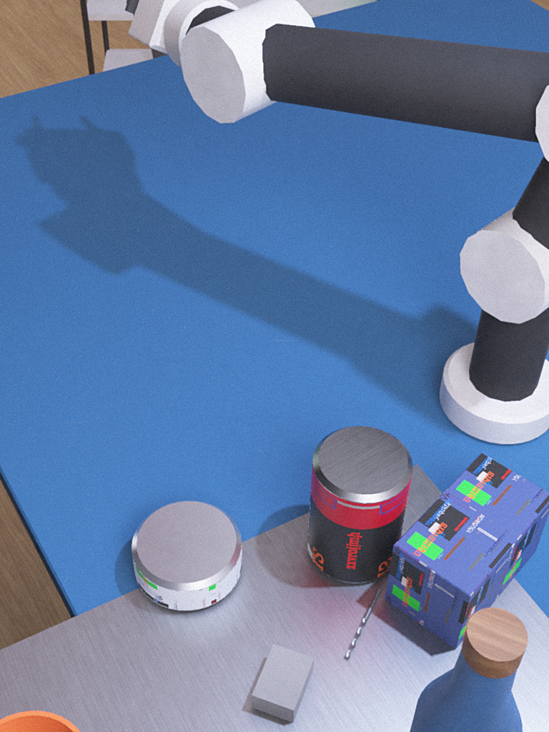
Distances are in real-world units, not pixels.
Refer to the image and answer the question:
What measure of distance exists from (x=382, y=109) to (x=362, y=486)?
28.8 cm

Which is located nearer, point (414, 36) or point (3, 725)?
point (3, 725)

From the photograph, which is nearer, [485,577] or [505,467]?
[485,577]

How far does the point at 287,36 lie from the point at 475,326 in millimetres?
363

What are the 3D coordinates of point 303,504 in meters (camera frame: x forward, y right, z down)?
(0.834, 0.024, 0.117)

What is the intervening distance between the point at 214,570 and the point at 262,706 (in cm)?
10.5

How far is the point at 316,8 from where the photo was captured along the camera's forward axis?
2305 mm

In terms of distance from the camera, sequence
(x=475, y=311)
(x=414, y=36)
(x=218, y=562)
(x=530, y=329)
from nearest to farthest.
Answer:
(x=218, y=562) < (x=530, y=329) < (x=475, y=311) < (x=414, y=36)

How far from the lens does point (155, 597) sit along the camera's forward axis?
0.753 metres

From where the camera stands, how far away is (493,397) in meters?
0.876

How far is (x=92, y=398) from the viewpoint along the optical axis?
3.015 feet

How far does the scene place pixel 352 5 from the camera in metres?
2.322

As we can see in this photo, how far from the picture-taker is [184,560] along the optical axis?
74.9 centimetres

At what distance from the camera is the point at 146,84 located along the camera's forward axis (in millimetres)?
1342

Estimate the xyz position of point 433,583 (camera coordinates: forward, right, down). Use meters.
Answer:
(0.709, 0.114, 0.157)

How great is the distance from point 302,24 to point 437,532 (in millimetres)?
428

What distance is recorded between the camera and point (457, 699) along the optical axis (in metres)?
0.517
